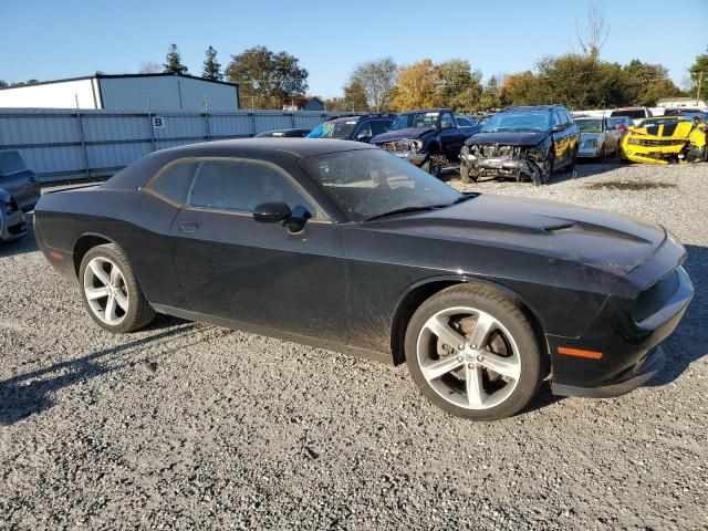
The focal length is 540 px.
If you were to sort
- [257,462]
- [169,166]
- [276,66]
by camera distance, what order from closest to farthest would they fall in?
1. [257,462]
2. [169,166]
3. [276,66]

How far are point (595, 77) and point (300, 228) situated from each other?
50095 millimetres

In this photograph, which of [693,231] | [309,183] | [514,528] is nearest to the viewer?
[514,528]

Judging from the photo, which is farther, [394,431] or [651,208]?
[651,208]

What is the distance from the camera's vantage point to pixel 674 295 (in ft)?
9.94

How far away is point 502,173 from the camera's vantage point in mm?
11977

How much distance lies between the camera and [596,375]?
2.68 metres

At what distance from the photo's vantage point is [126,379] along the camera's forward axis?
360 centimetres

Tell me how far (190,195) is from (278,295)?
3.62 ft

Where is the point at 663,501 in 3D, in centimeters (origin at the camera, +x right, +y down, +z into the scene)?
(132, 101, 230)

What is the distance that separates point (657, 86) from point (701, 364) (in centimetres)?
7900

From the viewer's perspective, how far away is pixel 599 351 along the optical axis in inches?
103

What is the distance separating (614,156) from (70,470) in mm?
20113

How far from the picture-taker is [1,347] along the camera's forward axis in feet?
13.7

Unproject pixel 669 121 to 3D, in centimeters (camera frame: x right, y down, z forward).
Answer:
(852, -389, 1455)

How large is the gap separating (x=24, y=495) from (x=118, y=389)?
1015mm

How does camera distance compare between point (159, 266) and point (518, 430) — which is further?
point (159, 266)

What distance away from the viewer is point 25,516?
2.34m

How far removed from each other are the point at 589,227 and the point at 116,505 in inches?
116

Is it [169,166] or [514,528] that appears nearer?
[514,528]

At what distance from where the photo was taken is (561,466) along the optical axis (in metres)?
2.58

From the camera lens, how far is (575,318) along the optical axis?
8.61 feet

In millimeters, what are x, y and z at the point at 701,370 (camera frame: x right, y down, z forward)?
(2204, 662, 3418)
